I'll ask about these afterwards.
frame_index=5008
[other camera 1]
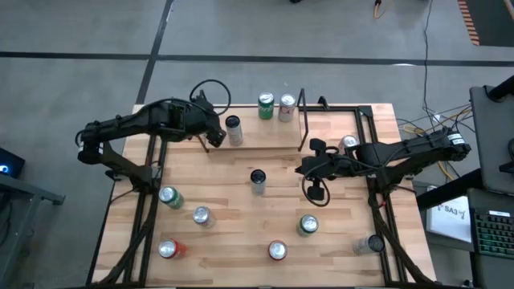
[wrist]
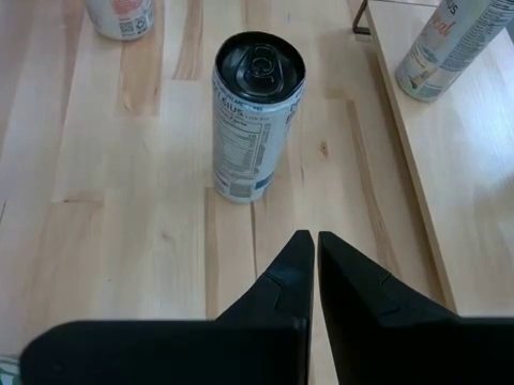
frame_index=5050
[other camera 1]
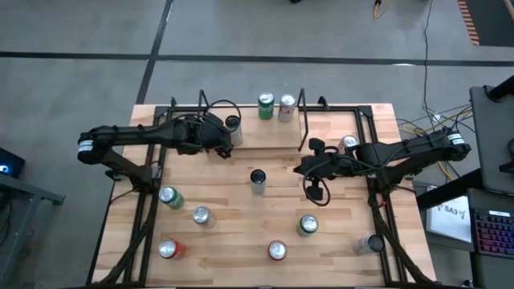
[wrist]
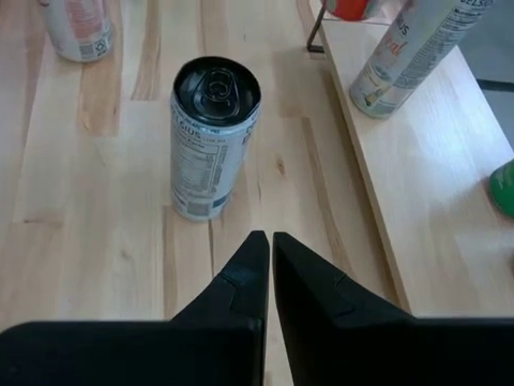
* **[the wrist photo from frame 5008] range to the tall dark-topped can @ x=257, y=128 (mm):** 219
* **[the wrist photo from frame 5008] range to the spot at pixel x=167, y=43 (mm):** 406
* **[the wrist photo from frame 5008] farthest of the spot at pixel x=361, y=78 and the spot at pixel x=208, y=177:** spot at pixel x=361, y=78
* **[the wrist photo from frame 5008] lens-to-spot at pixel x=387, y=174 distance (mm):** 370
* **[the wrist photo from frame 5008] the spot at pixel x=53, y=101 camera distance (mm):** 359
